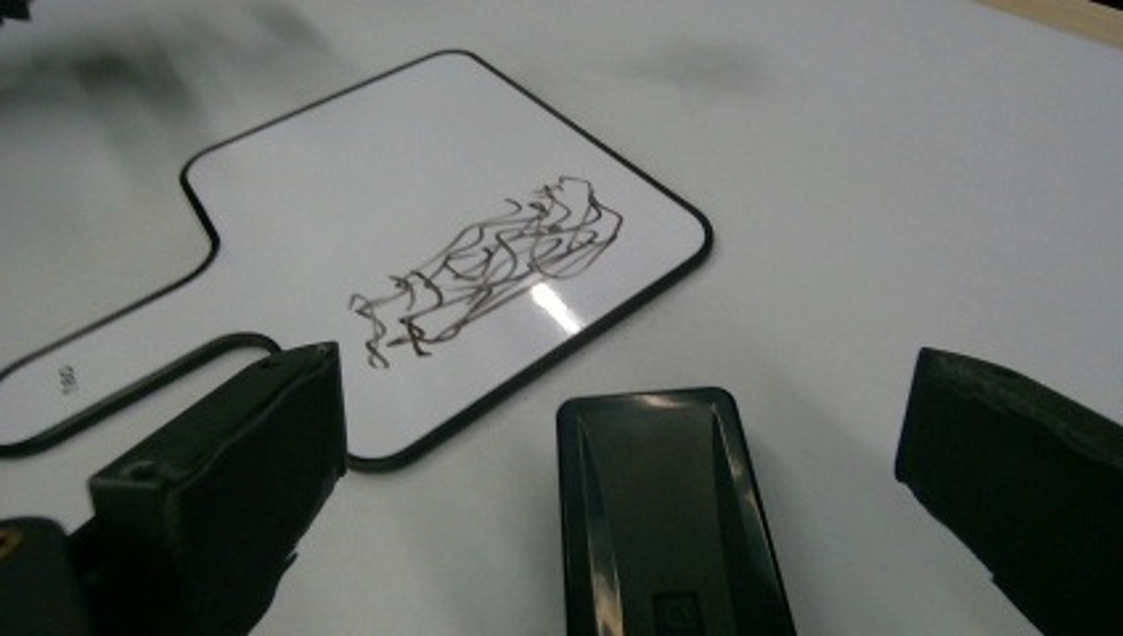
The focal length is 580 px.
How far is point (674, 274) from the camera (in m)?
0.213
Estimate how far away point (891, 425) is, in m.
0.176
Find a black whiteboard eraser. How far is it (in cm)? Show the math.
Location: (671, 573)
Opposite edges: (562, 522), (760, 511)
Size in the image = √((760 − 562)² + (522 − 511)²) = 198 px
Actual size ≈ 4.8 cm
Depth = focal length × actual size ÷ size in the image = 580 × 4.8 ÷ 198 = 14.1 cm
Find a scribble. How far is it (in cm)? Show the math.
Location: (544, 242)
Opposite edges: (372, 328), (603, 204)
Size in the image = √((603 − 372)² + (328 − 204)²) = 262 px
Actual size ≈ 10.3 cm
Depth = focal length × actual size ÷ size in the image = 580 × 10.3 ÷ 262 = 22.8 cm
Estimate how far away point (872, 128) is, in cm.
26.3
